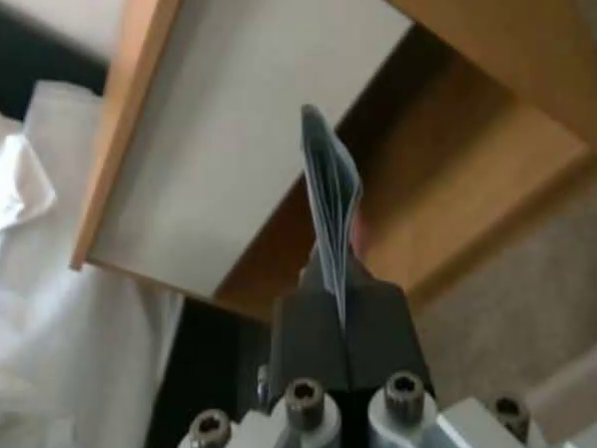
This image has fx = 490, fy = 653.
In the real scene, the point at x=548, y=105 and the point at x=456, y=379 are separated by 28.8 centimetres, point to point.
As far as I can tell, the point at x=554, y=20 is 48.3 centimetres from the camera.
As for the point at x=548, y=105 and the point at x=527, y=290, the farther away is the point at x=527, y=290.
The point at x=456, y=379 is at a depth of 59.6 centimetres.
